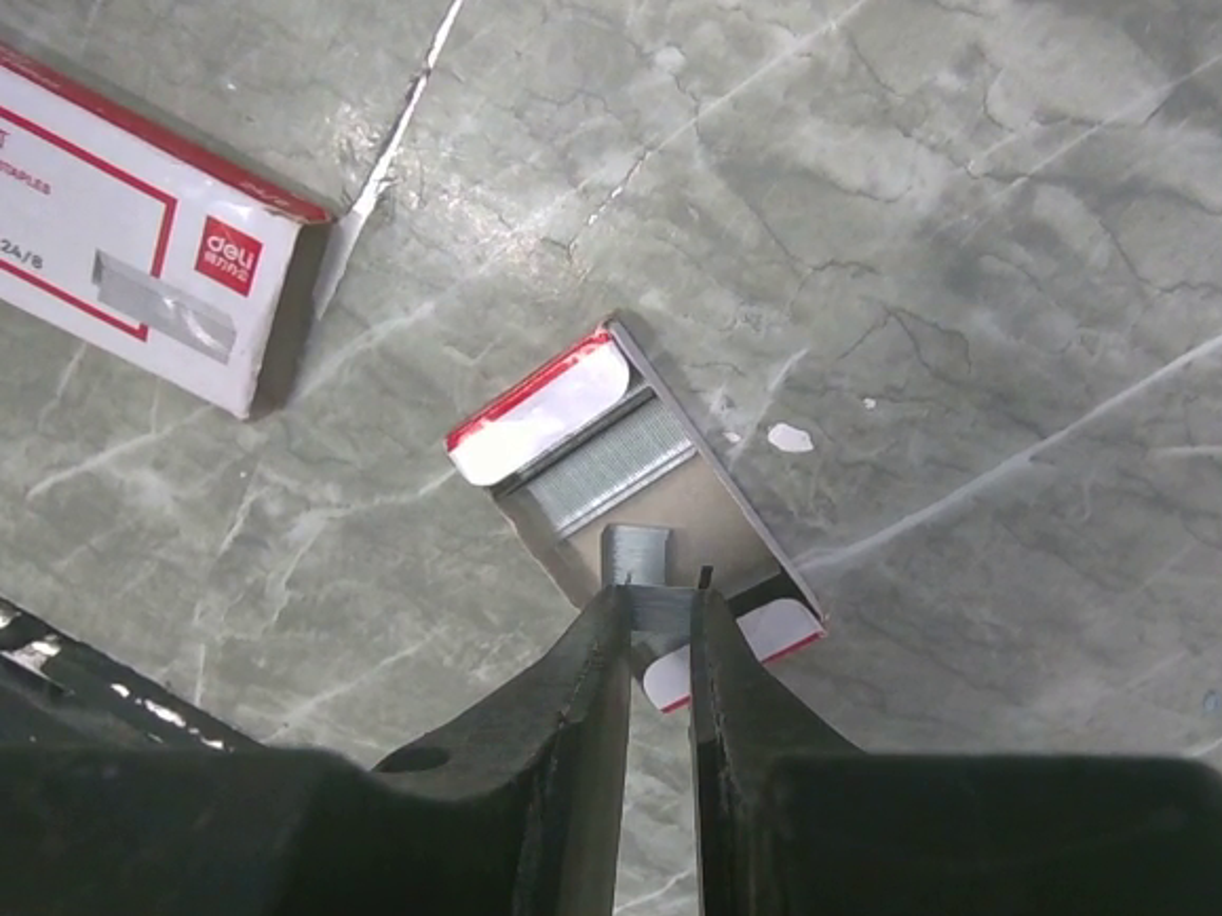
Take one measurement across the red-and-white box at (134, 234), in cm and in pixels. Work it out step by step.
Real span ≈ 4.1 cm
Opposite edges: (82, 339), (183, 137)
Span in the image = √((183 − 82)² + (339 − 137)²) = 226 px
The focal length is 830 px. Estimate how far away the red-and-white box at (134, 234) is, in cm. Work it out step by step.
Depth = focal length × real span / span in the image = 830 × 4.1 / 226 = 15.1 cm
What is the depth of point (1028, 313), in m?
0.138
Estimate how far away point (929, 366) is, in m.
0.143
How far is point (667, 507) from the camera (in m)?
0.156
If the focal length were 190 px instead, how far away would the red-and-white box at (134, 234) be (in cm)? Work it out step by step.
Depth = focal length × real span / span in the image = 190 × 4.1 / 226 = 3.4 cm
